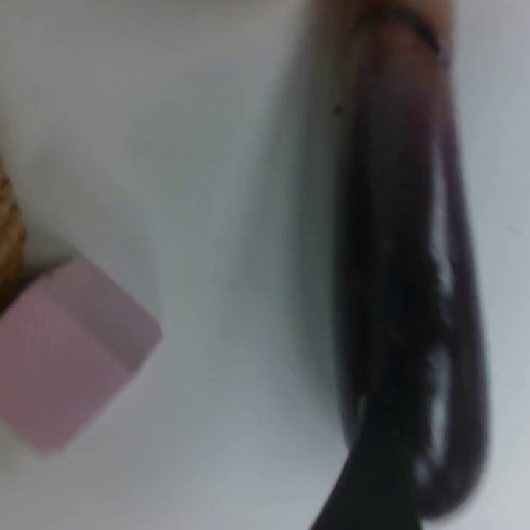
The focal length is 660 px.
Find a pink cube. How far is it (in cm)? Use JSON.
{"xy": [56, 354], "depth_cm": 16.9}
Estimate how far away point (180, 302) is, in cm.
20.3
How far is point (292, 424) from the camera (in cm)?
21.0
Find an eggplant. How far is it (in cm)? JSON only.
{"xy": [409, 279], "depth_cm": 16.8}
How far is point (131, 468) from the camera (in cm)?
21.3
